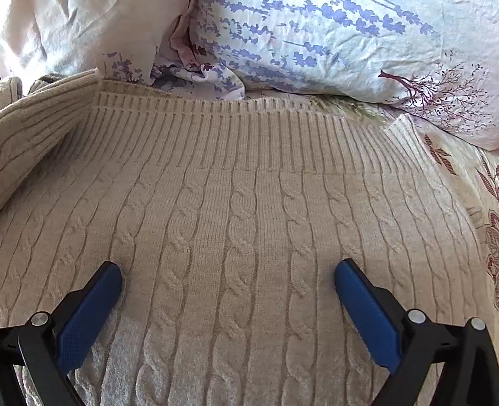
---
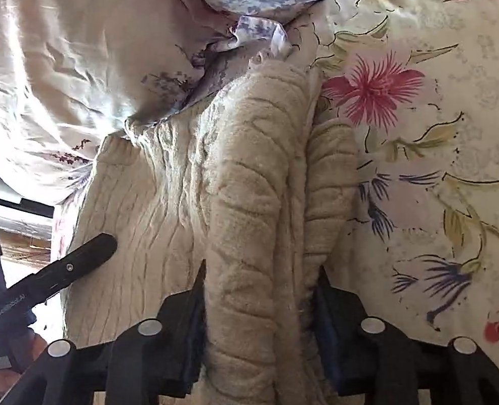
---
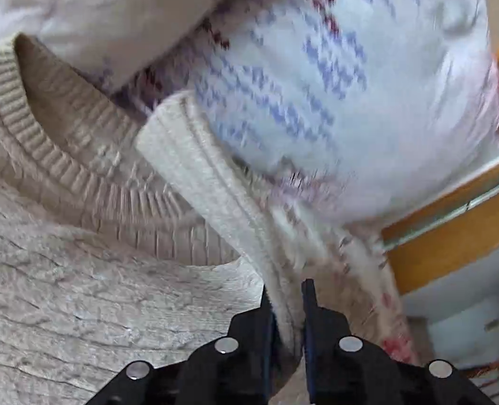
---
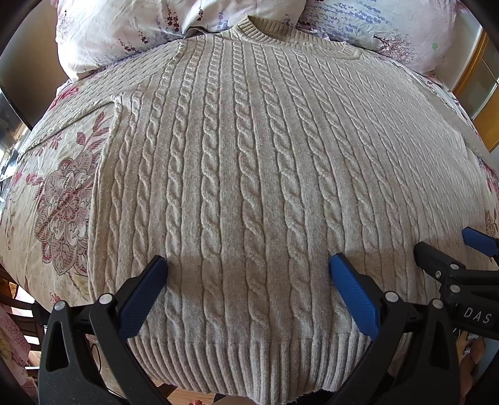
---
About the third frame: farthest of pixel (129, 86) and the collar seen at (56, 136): Pixel (129, 86).
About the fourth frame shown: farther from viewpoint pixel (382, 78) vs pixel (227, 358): Pixel (382, 78).
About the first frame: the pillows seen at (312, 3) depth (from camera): 11.8 cm.
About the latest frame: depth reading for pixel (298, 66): 19.0 cm.
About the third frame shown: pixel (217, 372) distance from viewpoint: 6.5 cm.
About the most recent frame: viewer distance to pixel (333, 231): 10.7 cm.
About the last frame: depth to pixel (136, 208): 11.1 cm.
